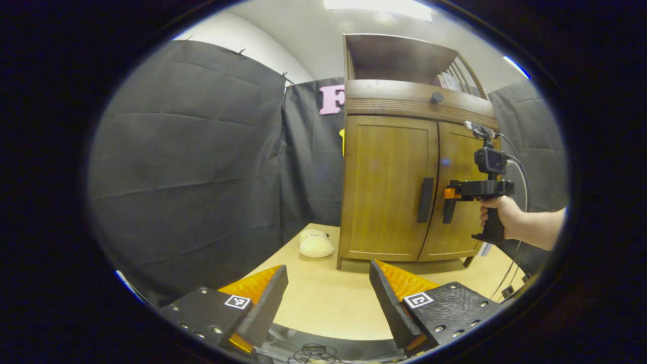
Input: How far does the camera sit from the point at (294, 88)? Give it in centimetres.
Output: 124.0
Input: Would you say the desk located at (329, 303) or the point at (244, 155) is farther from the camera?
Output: point at (244, 155)
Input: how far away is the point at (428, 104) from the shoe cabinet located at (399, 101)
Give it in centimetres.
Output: 9.0
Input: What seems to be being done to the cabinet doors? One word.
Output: Opening
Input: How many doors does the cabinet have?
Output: Two doors
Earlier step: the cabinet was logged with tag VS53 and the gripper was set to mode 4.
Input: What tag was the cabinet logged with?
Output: The cabinet was logged with tag VS53.
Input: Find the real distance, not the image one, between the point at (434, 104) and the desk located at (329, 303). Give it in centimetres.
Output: 75.0
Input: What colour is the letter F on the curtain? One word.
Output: Pink
